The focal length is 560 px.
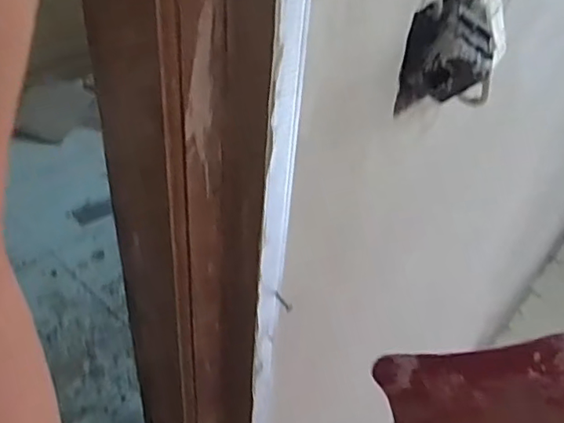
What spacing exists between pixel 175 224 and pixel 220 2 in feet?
0.537

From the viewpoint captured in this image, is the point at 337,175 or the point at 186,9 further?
the point at 337,175

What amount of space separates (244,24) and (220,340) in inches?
11.54

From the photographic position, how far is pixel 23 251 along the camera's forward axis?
1999 mm

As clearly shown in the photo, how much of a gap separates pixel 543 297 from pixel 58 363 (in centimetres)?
165.4

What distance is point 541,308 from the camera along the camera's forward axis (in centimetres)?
202.9

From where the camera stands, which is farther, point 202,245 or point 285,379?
point 285,379

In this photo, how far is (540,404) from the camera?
0.380m

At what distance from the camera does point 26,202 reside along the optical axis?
1972 mm

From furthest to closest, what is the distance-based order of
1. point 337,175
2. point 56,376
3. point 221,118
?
point 56,376, point 337,175, point 221,118

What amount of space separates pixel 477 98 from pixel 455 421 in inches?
12.46

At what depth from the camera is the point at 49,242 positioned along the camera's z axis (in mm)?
2032

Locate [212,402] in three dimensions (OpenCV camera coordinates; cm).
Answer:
(-6.8, 18.8, 57.1)

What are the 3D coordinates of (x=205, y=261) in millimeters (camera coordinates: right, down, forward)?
(-60, 39, 450)

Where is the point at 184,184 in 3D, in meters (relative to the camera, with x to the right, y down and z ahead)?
(-0.068, -0.019, 0.393)

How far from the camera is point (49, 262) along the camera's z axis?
201.3 centimetres

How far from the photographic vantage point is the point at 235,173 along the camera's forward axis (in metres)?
0.420

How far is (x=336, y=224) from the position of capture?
1.857ft

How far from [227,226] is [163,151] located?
9.1cm

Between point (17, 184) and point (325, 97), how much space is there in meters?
1.765

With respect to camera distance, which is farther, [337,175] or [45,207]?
[45,207]

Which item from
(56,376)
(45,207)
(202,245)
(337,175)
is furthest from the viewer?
(45,207)

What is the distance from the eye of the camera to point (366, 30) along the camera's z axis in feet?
1.374
